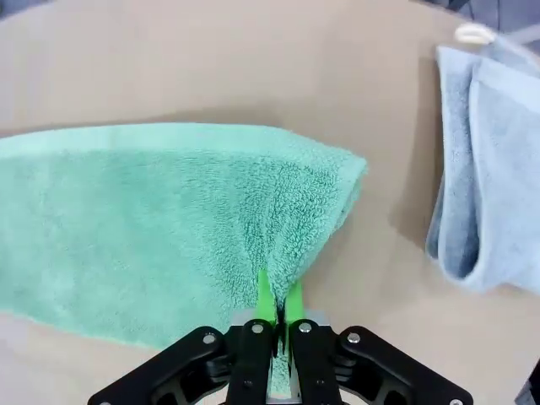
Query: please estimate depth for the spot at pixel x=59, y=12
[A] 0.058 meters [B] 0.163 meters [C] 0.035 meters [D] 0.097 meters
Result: B
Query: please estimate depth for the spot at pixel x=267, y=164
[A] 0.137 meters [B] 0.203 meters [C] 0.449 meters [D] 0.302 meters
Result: A
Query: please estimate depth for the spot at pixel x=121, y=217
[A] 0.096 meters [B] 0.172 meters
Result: B
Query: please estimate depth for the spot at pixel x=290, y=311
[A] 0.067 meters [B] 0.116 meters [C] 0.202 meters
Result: B
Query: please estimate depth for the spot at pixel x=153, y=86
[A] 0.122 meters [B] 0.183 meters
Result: B
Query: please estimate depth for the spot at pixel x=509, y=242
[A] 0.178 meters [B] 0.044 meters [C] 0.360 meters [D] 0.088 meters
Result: A
